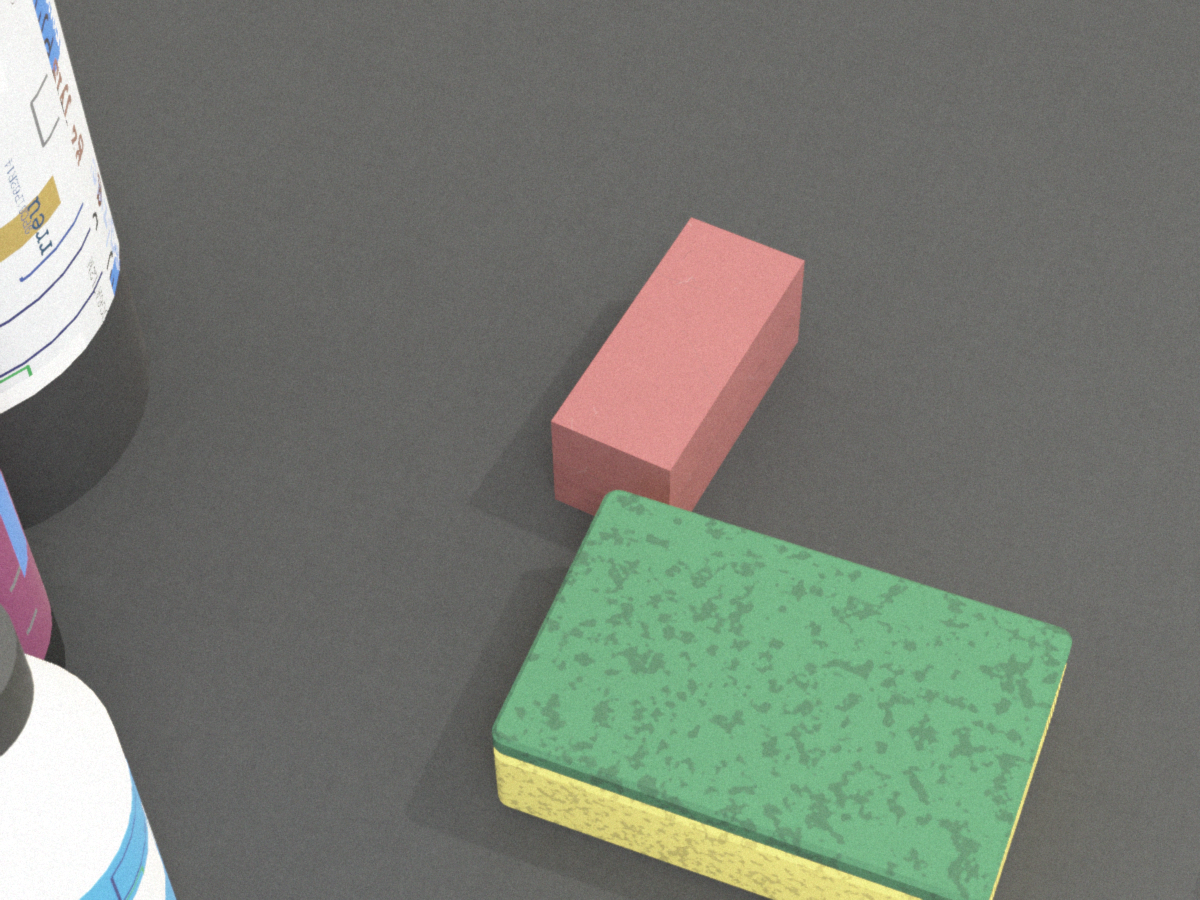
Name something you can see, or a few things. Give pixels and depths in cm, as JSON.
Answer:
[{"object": "sponge", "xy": [777, 713], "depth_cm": 45.3}]

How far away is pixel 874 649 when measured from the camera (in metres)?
0.461

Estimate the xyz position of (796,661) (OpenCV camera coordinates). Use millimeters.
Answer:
(39, 42, 460)

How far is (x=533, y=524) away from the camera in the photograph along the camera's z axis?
515mm

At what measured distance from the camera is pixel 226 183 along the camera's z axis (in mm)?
579

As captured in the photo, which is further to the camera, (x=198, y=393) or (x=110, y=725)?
(x=198, y=393)

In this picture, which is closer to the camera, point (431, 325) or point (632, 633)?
point (632, 633)

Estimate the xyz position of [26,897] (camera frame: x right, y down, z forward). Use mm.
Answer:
(-92, 72, 373)

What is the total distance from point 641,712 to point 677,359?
8.9 centimetres

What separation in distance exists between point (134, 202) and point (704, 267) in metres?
0.150

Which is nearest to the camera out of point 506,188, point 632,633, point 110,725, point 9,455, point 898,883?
point 110,725

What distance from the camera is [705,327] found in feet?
1.677

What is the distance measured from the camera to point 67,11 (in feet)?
2.024

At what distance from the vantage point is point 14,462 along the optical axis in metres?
0.498

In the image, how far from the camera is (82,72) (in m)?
0.603

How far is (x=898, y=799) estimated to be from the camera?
441mm

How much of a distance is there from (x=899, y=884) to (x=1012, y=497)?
116mm

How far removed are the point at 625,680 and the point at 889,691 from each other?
5.2cm
